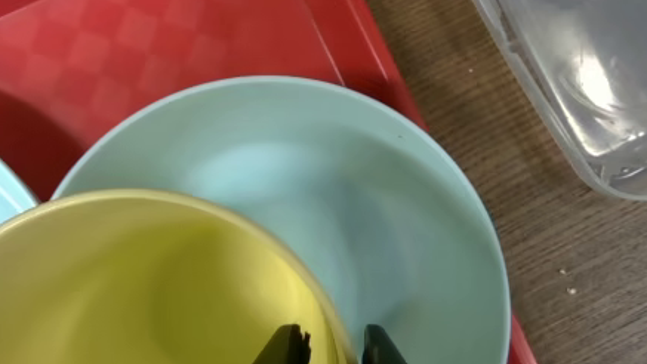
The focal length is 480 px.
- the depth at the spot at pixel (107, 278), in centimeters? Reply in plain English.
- 12.0 centimeters.
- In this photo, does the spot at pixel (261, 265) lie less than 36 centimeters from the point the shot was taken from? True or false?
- true
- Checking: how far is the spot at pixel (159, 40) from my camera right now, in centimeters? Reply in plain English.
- Around 16.4 centimeters.
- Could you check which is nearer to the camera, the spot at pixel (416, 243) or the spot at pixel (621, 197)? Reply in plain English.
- That would be the spot at pixel (416, 243).
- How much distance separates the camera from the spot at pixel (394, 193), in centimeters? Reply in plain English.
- Estimated at 13.8 centimeters.
